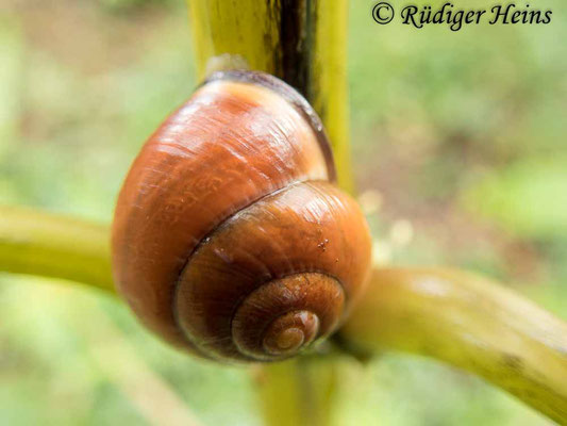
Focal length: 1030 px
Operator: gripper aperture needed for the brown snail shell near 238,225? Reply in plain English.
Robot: Maybe 2.1 centimeters.
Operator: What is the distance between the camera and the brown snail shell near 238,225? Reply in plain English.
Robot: The brown snail shell near 238,225 sits about 7.4 centimeters away.
